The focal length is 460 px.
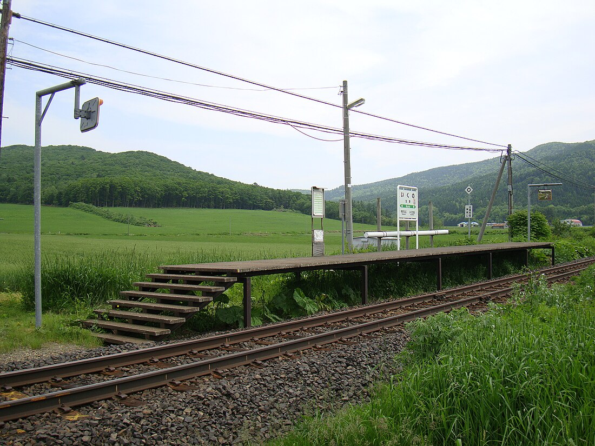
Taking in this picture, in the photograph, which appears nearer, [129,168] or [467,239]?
[467,239]

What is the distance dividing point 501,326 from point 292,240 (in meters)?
40.5

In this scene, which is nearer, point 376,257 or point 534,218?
point 376,257

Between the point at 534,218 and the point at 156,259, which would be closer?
the point at 156,259

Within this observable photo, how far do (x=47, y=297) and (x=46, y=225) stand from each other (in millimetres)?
40255

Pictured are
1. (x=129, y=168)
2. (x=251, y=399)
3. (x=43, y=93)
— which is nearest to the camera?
(x=251, y=399)

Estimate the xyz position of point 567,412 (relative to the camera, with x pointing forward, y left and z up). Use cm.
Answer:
(329, -192, -135)

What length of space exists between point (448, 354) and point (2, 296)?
11.3m

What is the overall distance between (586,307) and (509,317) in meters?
1.11

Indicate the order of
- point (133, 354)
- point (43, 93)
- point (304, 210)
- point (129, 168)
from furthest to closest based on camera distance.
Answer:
point (304, 210) > point (129, 168) > point (43, 93) > point (133, 354)

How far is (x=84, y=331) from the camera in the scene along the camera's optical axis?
25.7 ft

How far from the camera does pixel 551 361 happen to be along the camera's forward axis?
153 inches

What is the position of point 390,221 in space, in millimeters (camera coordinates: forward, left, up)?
(61125, -12327, 214)

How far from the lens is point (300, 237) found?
5081cm

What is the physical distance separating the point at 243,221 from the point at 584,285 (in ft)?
180

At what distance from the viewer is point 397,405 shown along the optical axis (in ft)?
12.7

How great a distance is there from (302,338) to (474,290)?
8383mm

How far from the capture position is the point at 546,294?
7.43 m

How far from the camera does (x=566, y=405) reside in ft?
10.6

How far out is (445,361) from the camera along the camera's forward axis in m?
4.46

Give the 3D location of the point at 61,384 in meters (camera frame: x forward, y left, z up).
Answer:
(5.23, 2.66, -1.83)

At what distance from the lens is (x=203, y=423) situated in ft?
13.7

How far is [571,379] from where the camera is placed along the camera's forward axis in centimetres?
367
